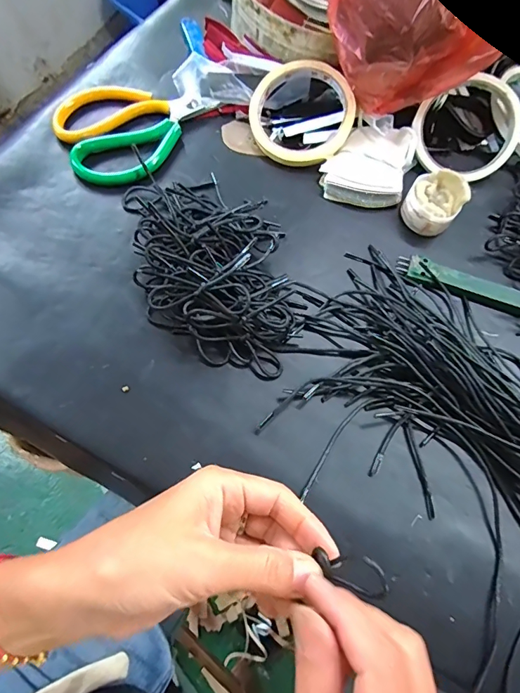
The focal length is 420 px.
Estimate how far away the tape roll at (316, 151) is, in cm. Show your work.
Endpoints: (248, 113), (356, 113)
Actual size ≈ 9.7 cm
Size in pixels = 356 − 248 = 108 px
Depth = focal length × actual size ÷ size in pixels = 420 × 9.7 ÷ 108 = 37.7 cm
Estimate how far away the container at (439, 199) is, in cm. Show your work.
Endpoints: (456, 172), (410, 230)
Actual size ≈ 6.3 cm
Size in pixels = √((456 − 410)² + (230 − 172)²) = 74 px
Depth = focal length × actual size ÷ size in pixels = 420 × 6.3 ÷ 74 = 35.8 cm
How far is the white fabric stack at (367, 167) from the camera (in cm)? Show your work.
Endpoints: (320, 166), (412, 166)
Actual size ≈ 8.2 cm
Size in pixels = 412 − 320 = 92 px
Depth = focal length × actual size ÷ size in pixels = 420 × 8.2 ÷ 92 = 37.4 cm
